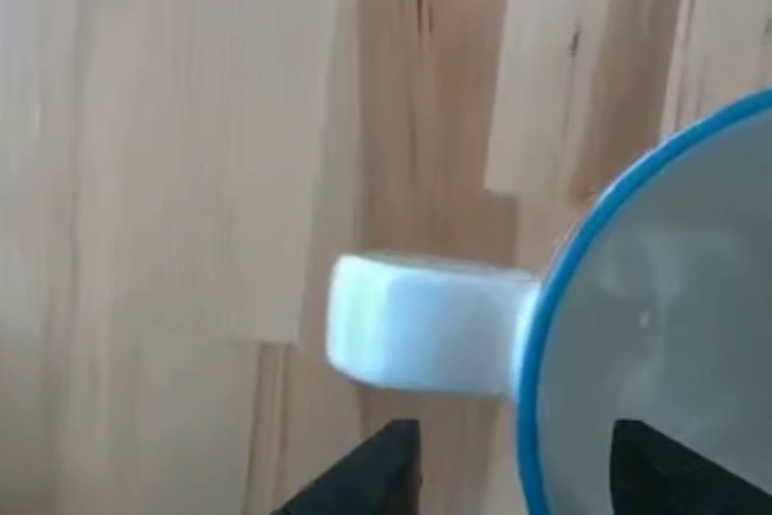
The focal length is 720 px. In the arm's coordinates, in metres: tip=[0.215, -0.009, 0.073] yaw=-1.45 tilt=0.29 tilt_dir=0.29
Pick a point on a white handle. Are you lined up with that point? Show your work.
White handle: at (427, 315)
Where the gripper would land: (525, 453)
Gap right in the picture ~ -0.013 m
Gap up in the picture ~ 0.022 m
Picture right, in the arm's axes = (cos(yaw), sin(yaw)) = (cos(-1.45), sin(-1.45)) = (0.121, -0.993)
Picture up, in the arm's axes = (-sin(yaw), cos(yaw)) = (0.993, 0.121)
Move = gap right * picture right + gap up * picture up = -0.013 * (0.121, -0.993) + 0.022 * (0.993, 0.121) = (0.020, 0.016) m
Target = tip + move = (0.215, -0.009) + (0.020, 0.016) = (0.235, 0.007) m
Length of the move = sqrt(0.020**2 + 0.016**2) = 0.026 m
Lined up (within 0.02 m)? 0.026 >= 0.02, so no
